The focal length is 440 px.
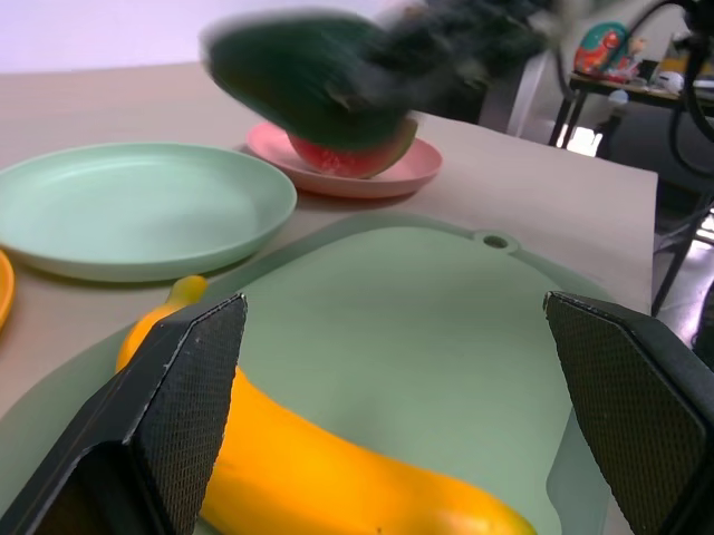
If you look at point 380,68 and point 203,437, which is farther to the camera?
point 380,68

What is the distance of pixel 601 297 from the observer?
0.288 metres

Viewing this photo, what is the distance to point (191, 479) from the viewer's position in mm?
70

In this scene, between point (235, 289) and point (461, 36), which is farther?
point (235, 289)

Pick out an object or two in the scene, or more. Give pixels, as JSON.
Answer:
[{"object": "red watermelon wedge", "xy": [347, 155]}, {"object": "pink plate", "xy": [418, 169]}]

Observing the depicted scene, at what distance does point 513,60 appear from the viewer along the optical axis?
0.183 m

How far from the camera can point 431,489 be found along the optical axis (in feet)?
0.410

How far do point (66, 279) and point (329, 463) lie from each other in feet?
0.649

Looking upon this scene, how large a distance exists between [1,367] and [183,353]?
0.570 ft

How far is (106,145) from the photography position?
0.360 meters

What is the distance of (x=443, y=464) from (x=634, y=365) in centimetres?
11.4

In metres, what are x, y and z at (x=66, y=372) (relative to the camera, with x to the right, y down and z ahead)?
(-0.123, 0.044, 0.185)

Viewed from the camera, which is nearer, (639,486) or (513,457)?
(639,486)

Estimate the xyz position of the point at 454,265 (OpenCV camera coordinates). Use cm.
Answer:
(6.6, -0.3, 29.7)

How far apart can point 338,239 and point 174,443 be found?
0.254 metres

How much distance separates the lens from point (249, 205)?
0.333 meters

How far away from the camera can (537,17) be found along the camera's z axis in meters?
0.182

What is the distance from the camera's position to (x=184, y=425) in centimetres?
6.9
